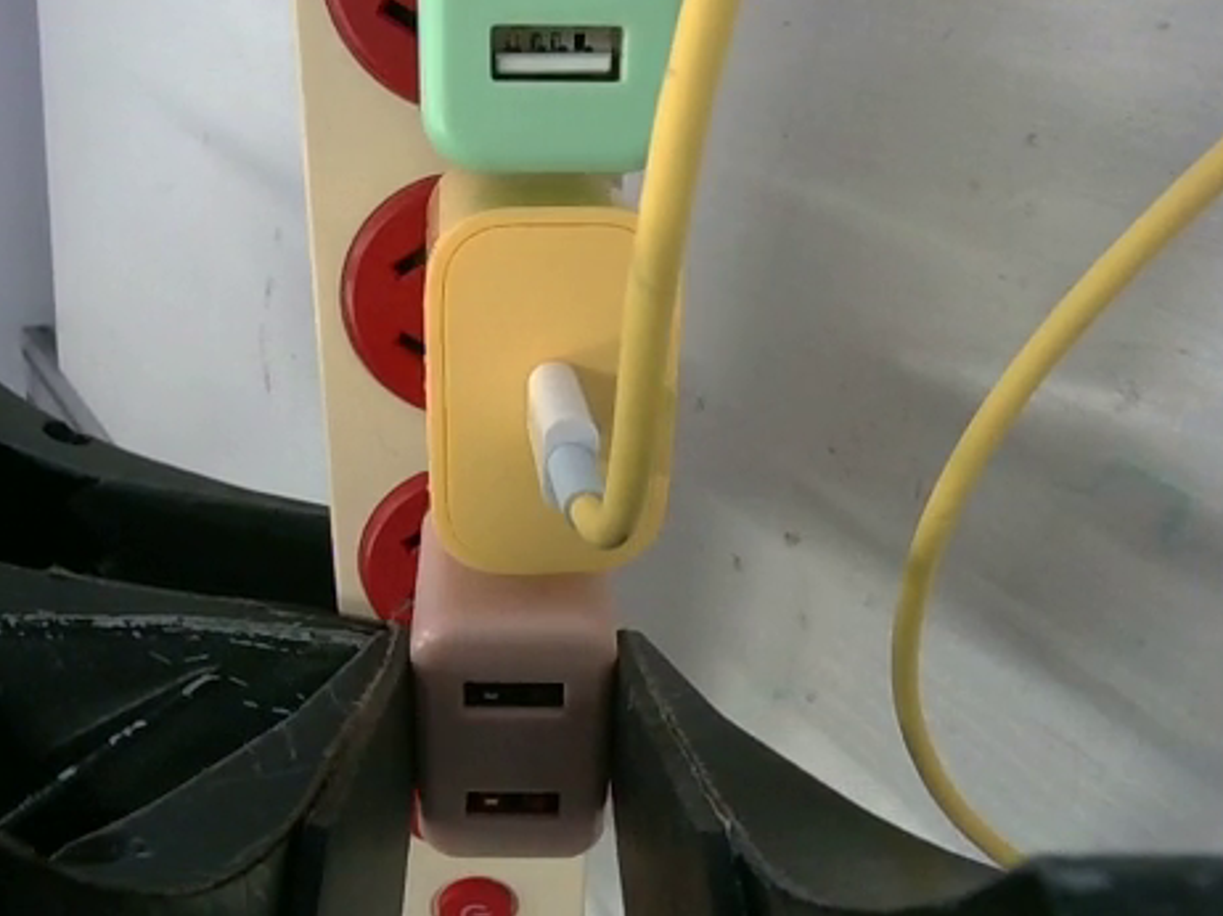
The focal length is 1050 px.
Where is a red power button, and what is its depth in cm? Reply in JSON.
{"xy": [475, 909], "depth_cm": 20.8}
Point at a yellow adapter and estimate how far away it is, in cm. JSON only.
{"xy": [528, 281], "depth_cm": 10.9}
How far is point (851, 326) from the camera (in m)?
0.180
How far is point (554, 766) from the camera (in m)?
0.134
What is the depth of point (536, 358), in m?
0.113
